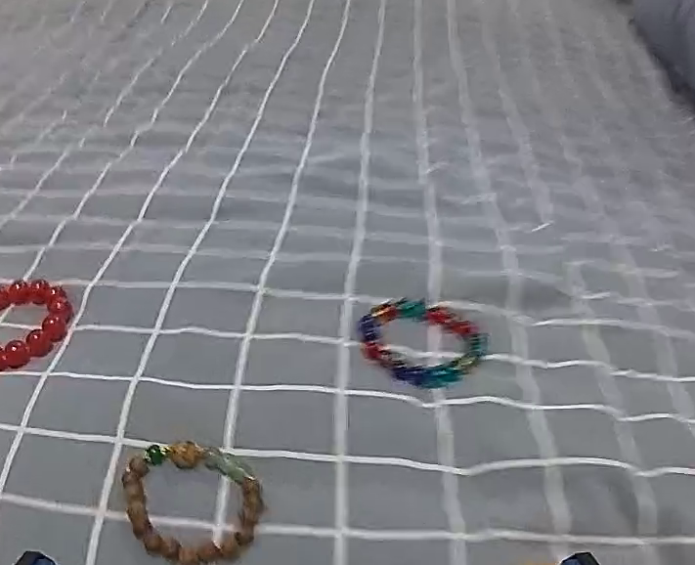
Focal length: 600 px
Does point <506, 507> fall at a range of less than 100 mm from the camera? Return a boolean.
false
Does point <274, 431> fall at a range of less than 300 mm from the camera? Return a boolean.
true
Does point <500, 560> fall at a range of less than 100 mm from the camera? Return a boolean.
false
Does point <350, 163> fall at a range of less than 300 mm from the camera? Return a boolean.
false
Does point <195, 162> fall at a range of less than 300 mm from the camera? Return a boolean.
false
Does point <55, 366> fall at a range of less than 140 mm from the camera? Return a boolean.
false
